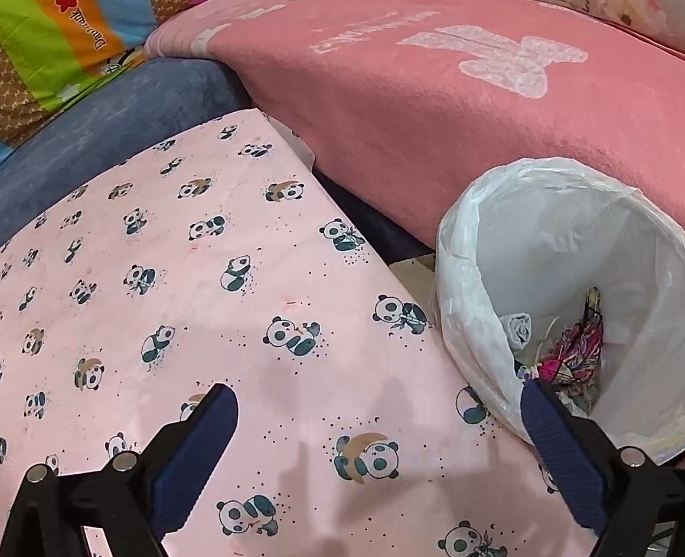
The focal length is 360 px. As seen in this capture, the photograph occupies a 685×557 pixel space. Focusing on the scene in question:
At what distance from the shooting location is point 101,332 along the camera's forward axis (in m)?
0.249

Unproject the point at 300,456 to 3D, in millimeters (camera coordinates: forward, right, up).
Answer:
(184, -25, -98)

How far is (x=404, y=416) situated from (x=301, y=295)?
4.18 inches

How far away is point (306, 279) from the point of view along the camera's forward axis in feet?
0.838

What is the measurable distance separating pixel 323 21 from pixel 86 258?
0.536 m

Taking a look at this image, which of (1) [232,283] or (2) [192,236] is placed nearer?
(1) [232,283]

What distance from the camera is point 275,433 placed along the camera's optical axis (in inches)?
7.61

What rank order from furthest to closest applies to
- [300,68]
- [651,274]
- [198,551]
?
[300,68]
[651,274]
[198,551]

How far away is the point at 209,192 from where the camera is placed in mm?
332

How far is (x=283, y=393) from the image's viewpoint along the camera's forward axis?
20.7cm

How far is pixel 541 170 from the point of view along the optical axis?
10.64 inches

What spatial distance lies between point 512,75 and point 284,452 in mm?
428

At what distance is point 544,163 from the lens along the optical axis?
0.271 meters

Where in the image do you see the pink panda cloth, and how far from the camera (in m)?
[151, 320], 0.251 m

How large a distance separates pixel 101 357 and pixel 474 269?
0.282m

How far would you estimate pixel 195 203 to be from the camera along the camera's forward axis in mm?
326

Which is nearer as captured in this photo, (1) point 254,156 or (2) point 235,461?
(2) point 235,461

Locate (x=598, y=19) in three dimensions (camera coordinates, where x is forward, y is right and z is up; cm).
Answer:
(55.6, 61.4, 65.4)
